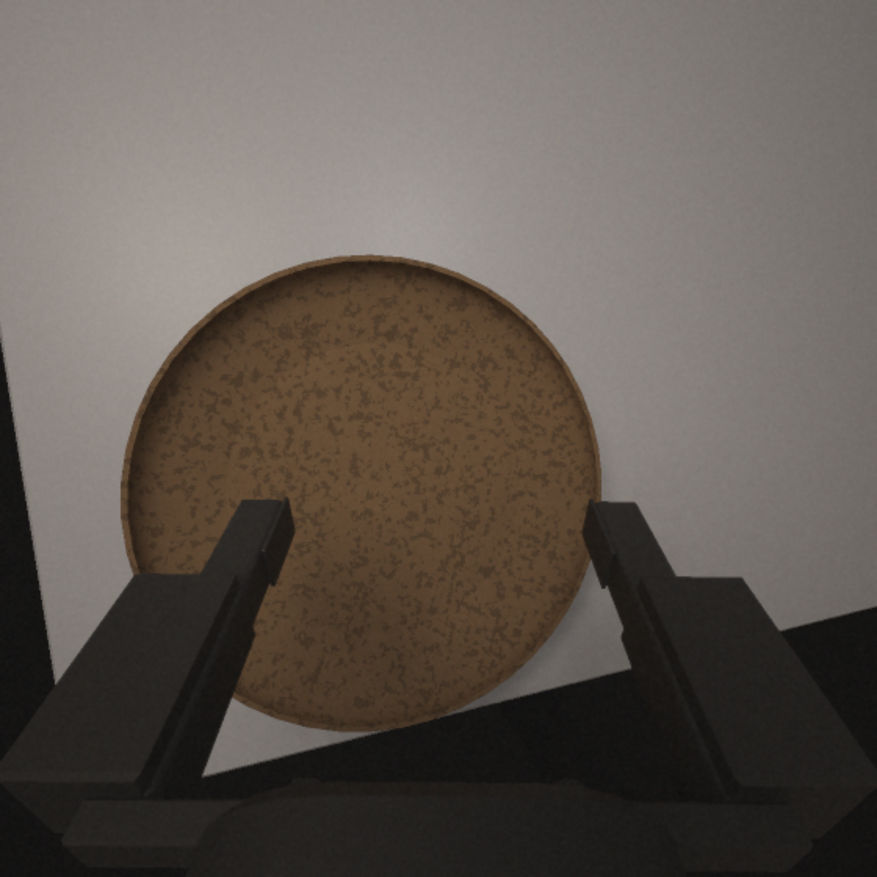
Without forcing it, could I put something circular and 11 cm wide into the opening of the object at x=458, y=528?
Yes

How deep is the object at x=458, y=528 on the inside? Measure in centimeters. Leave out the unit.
2

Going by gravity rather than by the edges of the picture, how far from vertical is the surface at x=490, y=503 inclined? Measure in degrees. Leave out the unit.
90

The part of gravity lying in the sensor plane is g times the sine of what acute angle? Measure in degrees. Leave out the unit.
12

